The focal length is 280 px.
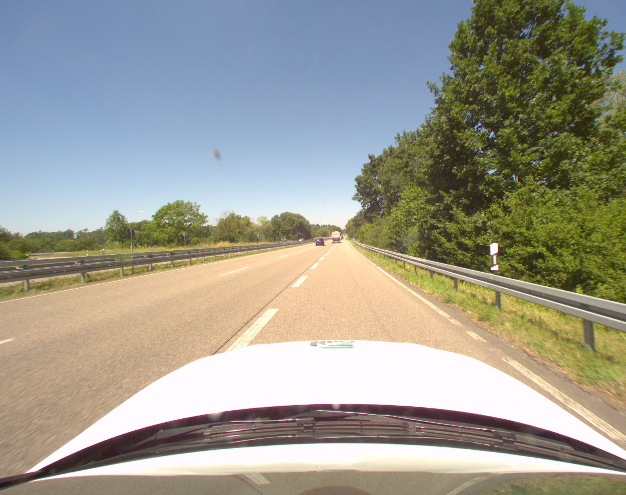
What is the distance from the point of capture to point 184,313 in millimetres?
6191

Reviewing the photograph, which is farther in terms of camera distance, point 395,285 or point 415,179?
point 415,179

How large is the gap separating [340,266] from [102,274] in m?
11.7

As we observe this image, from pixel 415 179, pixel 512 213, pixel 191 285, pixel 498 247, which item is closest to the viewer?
pixel 512 213

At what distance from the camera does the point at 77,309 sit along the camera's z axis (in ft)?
22.8

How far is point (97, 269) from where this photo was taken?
483 inches

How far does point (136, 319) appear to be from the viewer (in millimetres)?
5856

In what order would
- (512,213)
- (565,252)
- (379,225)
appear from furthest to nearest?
(379,225), (512,213), (565,252)

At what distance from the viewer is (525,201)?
7899mm

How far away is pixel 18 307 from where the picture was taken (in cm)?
732

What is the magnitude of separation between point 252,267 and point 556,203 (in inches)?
555

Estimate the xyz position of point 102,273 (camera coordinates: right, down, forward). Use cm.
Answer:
(-995, 119, 1388)

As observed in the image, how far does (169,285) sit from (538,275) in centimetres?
1158

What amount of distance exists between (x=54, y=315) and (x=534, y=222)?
11.7m

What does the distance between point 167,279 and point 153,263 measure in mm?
4590

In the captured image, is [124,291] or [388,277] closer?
[124,291]

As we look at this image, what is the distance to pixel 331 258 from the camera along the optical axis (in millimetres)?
23025

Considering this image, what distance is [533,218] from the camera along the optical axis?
7103 millimetres

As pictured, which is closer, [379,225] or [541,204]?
[541,204]

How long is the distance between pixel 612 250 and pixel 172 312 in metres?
9.58

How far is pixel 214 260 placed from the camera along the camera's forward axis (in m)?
22.6

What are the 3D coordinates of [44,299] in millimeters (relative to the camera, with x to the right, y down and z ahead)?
(-7486, 1430, 8282)

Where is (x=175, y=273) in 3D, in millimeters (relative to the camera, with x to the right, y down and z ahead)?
(-6742, 1259, 14165)
